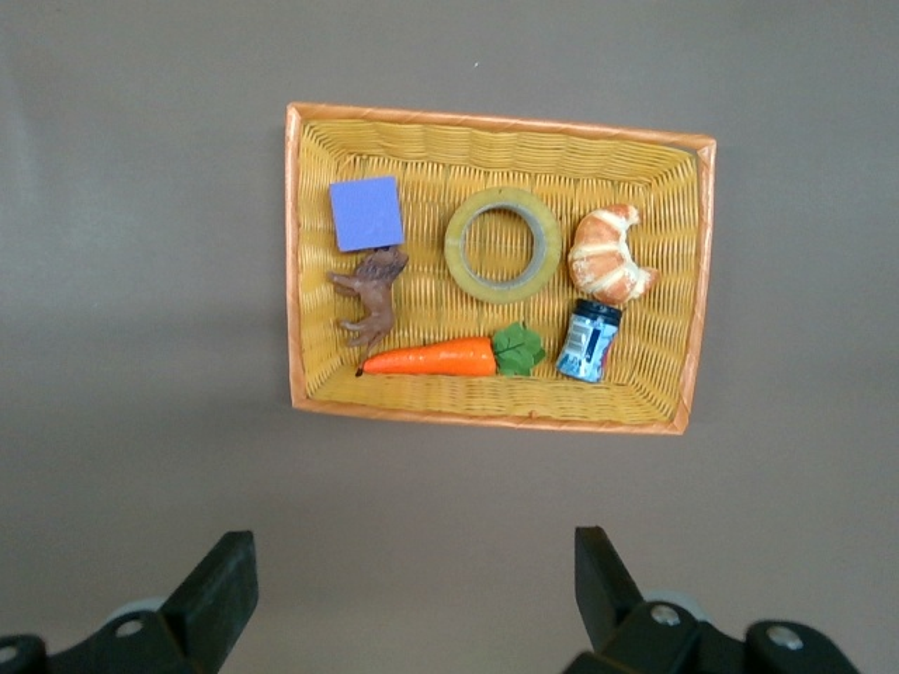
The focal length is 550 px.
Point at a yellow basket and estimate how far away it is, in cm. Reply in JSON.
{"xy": [582, 167], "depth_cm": 53.1}
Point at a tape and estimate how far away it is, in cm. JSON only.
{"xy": [513, 200], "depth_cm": 50.7}
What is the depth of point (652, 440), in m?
0.597
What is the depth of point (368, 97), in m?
0.539
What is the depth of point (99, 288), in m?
0.559
